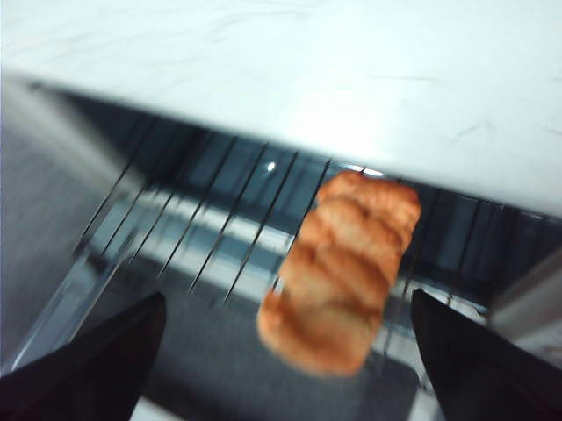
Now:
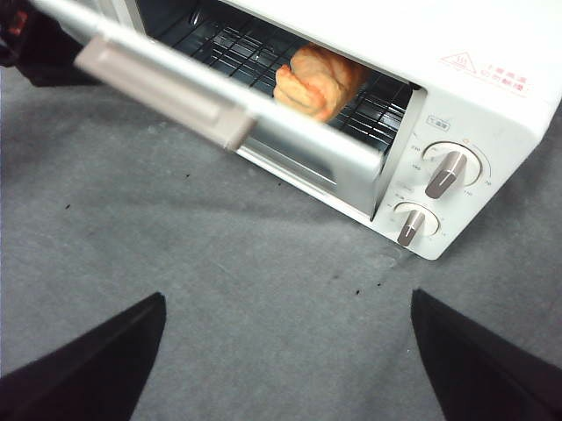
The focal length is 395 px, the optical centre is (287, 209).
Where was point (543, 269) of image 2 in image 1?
out of view
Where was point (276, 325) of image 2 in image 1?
out of view
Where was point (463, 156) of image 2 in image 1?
out of view
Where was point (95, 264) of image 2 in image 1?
out of view
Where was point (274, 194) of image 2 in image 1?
hidden
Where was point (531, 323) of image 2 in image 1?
out of view
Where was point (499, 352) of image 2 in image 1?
on the gripper
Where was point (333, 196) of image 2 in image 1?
hidden
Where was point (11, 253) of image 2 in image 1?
out of view
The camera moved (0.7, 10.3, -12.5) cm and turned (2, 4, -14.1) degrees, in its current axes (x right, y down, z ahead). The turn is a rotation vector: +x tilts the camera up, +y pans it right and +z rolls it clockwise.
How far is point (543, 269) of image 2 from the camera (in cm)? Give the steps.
Same point in image 1: out of view, so can't triangulate
Estimated depth ~ 38.0 cm
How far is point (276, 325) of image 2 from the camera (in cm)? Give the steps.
Same point in image 1: out of view, so can't triangulate
Estimated depth ~ 35.0 cm
